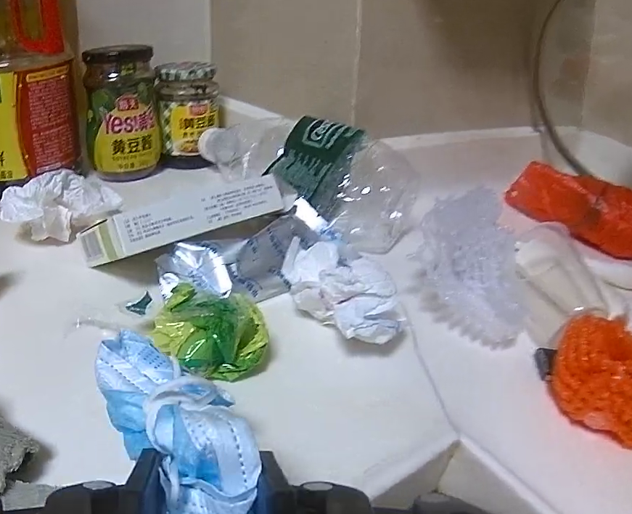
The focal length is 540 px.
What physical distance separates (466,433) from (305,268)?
12.7 centimetres

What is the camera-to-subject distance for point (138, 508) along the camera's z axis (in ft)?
0.308

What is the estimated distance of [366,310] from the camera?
0.897 ft

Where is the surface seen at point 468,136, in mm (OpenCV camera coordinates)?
(153, -120, 513)

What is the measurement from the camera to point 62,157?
0.438m

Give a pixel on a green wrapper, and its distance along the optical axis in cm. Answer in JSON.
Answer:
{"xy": [213, 335], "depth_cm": 24.1}

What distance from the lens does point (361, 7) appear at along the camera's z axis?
379mm

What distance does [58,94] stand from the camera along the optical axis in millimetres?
413

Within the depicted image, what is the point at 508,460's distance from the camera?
225 millimetres

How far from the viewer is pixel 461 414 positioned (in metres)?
0.249

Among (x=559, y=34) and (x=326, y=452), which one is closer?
(x=326, y=452)

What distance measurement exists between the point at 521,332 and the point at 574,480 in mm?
114

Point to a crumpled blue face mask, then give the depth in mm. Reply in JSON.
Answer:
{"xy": [184, 422], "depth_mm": 136}

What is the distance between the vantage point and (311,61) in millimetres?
438

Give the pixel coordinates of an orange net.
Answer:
[601,382]

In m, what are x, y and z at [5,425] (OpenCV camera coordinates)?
(-0.125, 0.067, 0.185)

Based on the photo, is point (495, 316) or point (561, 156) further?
point (561, 156)

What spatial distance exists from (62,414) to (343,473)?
130 millimetres

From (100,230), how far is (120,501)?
23.2cm

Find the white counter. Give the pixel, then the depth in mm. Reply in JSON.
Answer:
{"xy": [21, 321], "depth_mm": 277}

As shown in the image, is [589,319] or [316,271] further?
[316,271]
